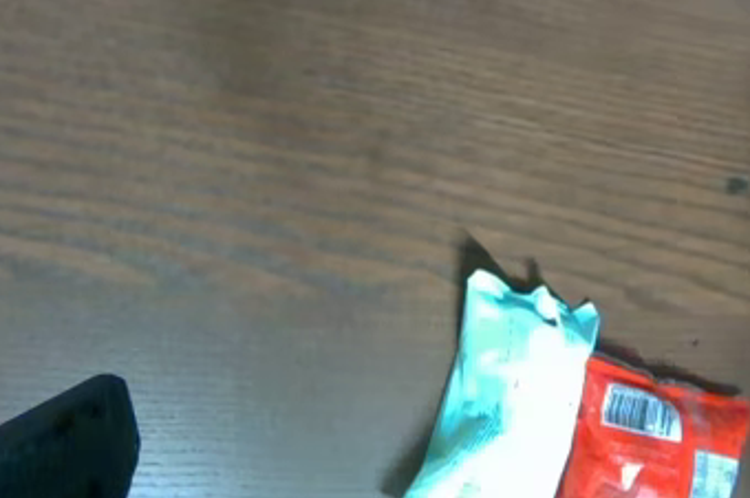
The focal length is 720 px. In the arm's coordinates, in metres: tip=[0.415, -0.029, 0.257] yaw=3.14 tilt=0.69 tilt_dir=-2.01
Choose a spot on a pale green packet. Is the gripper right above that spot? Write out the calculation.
Pale green packet: pixel (486, 483)
Spot straight below the gripper: (282, 315)
Offset right in the image ~ 0.094 m
Offset up in the image ~ -0.077 m
Image right, in the arm's axes = (cos(yaw), sin(yaw)) = (cos(3.14), sin(3.14)) = (-1.000, 0.002)
Image up, in the arm's axes = (-sin(yaw), cos(yaw)) = (-0.002, -1.000)
Move = offset right * image right + offset up * image up = 0.094 * (-1.000, 0.002) + (-0.077) * (-0.002, -1.000) = (-0.094, 0.077) m
New position = tip + move = (0.415, -0.029) + (-0.094, 0.077) = (0.321, 0.048) m
Distance to move = sqrt((-0.094)**2 + 0.077**2) = 0.122 m
Lined up (within 0.02 m)? 0.122 >= 0.02, so no
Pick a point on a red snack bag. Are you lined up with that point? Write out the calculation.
Red snack bag: pixel (662, 430)
Spot straight below the gripper: (282, 315)
Offset right in the image ~ 0.188 m
Offset up in the image ~ -0.058 m
Image right, in the arm's axes = (cos(yaw), sin(yaw)) = (cos(3.14), sin(3.14)) = (-1.000, 0.002)
Image up, in the arm's axes = (-sin(yaw), cos(yaw)) = (-0.002, -1.000)
Move = offset right * image right + offset up * image up = 0.188 * (-1.000, 0.002) + (-0.058) * (-0.002, -1.000) = (-0.188, 0.058) m
New position = tip + move = (0.415, -0.029) + (-0.188, 0.058) = (0.227, 0.029) m
Distance to move = sqrt((-0.188)**2 + 0.058**2) = 0.197 m
Lined up (within 0.02 m)? 0.197 >= 0.02, so no
